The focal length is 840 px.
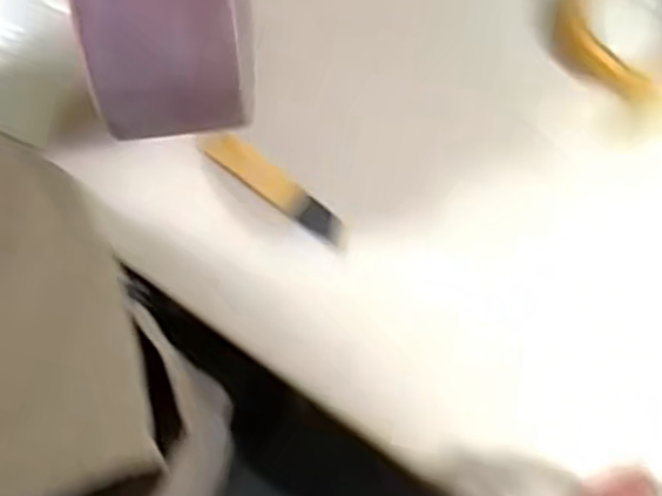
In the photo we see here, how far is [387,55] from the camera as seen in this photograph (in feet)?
1.761

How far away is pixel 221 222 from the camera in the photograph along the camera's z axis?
527mm

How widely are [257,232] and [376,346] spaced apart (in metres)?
0.102

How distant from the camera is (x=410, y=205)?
533 mm

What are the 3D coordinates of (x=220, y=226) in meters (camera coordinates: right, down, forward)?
(-0.070, -0.014, 0.527)

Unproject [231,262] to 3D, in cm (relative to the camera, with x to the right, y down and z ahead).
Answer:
(-6.3, 0.8, 52.8)

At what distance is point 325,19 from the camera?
535mm

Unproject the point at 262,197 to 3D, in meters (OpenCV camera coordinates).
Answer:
(-0.044, -0.032, 0.528)

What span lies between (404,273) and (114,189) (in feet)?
0.623

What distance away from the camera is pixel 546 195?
0.530m

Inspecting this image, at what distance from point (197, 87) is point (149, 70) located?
0.91 inches

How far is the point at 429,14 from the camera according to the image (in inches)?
21.15

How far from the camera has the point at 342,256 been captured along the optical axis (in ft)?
1.741

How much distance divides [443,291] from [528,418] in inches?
3.59

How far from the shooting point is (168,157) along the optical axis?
1.715ft

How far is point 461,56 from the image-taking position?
537 millimetres

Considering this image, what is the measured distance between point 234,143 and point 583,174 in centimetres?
21.9
